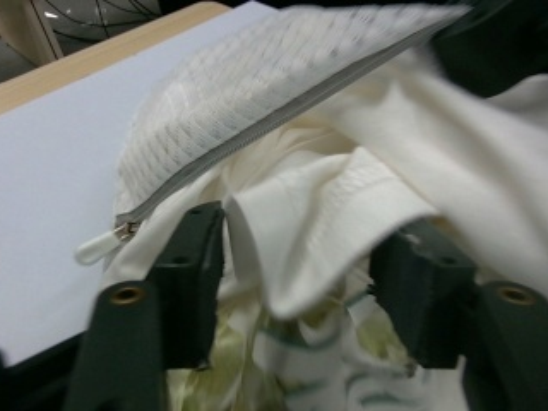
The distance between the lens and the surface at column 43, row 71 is 39 centimetres.
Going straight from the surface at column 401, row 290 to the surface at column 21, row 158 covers 32 centimetres.
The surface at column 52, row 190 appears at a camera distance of 28 centimetres.
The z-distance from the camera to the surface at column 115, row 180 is 29 centimetres.
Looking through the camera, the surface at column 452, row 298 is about 7 centimetres away.
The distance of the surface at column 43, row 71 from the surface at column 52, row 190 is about 19 centimetres.
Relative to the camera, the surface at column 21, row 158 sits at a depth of 30 centimetres.
